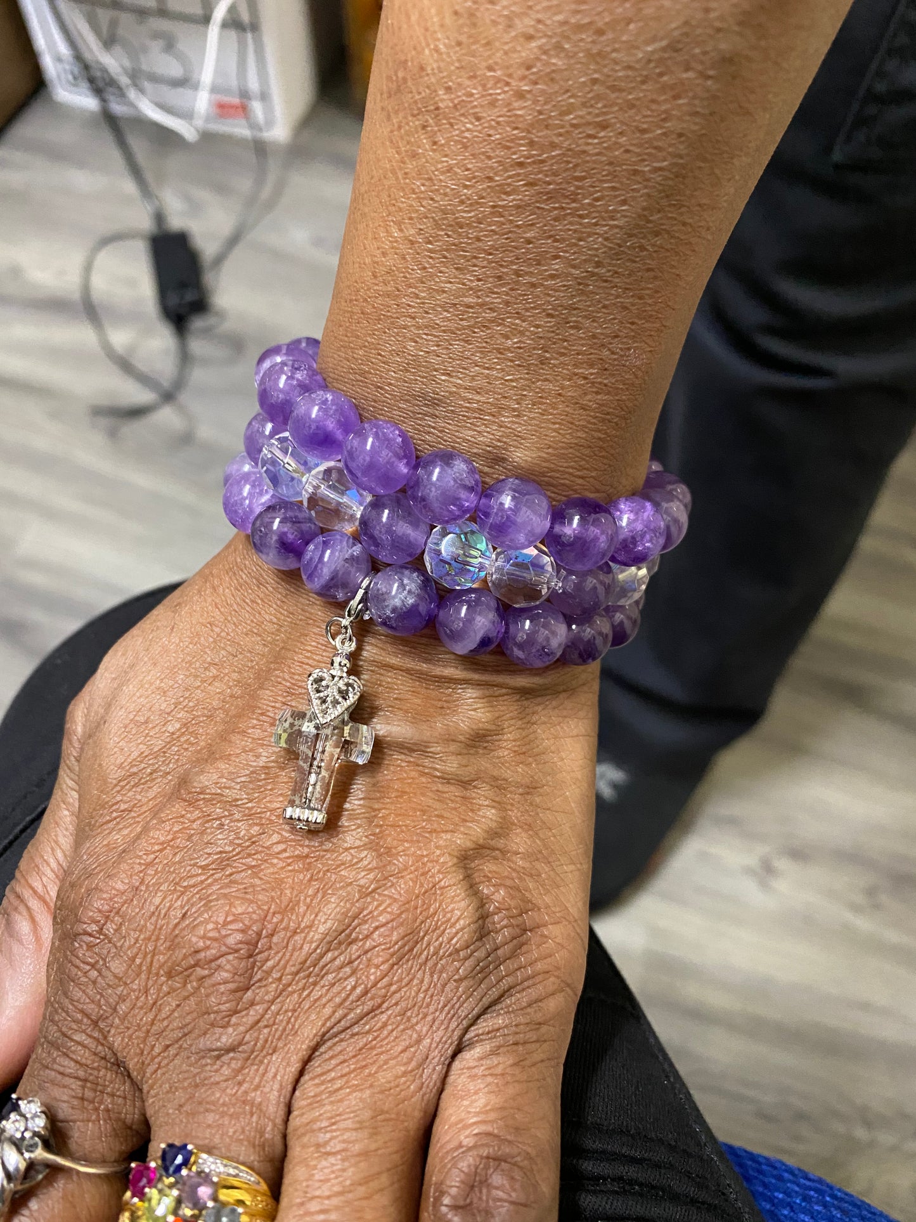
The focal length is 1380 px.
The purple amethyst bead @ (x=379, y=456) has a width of 1 cm.
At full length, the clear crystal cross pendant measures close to 4 cm.
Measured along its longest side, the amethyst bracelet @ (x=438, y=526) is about 7 cm.
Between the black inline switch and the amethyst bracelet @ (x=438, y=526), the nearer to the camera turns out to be the amethyst bracelet.
